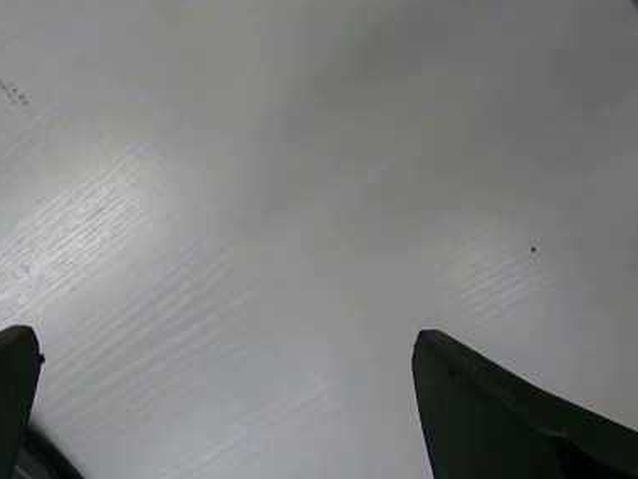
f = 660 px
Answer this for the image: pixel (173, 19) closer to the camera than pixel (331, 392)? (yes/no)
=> yes
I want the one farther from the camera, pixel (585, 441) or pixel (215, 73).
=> pixel (215, 73)
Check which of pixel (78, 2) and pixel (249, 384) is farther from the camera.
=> pixel (249, 384)
